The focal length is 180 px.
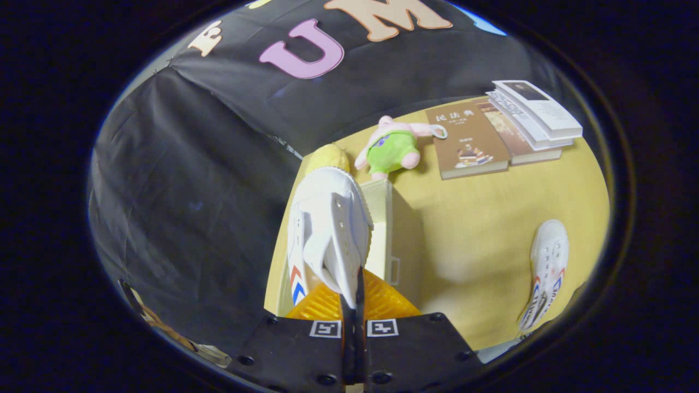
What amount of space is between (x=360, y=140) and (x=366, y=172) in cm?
20.6

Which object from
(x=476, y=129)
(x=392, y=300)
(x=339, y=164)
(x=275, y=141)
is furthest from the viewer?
(x=275, y=141)

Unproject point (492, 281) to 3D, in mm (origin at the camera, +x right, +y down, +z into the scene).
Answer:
(255, 165, 223)

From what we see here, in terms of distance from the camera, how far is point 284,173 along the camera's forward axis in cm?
95.4

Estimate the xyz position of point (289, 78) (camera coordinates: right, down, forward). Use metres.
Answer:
(-0.276, -0.608, 0.542)

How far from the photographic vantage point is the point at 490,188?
0.979 feet

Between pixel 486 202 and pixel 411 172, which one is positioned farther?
pixel 411 172

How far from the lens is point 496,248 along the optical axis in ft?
0.810

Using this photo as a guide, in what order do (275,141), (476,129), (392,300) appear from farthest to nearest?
(275,141), (476,129), (392,300)

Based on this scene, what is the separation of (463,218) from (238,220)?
88.2cm

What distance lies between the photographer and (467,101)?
1.313 feet

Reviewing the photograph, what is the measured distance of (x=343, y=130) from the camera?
0.806m

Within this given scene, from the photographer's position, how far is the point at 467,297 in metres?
0.241

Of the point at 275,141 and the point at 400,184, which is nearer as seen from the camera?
the point at 400,184

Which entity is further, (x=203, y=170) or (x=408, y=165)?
(x=203, y=170)

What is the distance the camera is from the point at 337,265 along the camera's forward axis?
0.110m

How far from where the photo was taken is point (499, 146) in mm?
280

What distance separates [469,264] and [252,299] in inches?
35.60

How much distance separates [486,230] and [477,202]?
0.232 feet

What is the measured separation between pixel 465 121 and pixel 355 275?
0.489m

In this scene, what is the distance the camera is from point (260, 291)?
0.698 meters

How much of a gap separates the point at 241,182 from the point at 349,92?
0.699 meters

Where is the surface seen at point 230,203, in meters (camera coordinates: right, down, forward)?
(-0.593, 0.000, 0.711)
